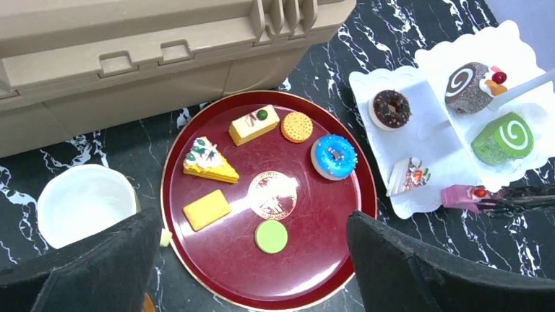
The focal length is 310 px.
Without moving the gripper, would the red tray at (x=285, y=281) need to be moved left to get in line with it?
Yes
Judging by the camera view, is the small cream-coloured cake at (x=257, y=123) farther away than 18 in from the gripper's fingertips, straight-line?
No
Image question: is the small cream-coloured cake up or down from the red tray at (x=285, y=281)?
Up
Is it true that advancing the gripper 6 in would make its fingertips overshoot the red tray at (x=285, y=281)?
Yes
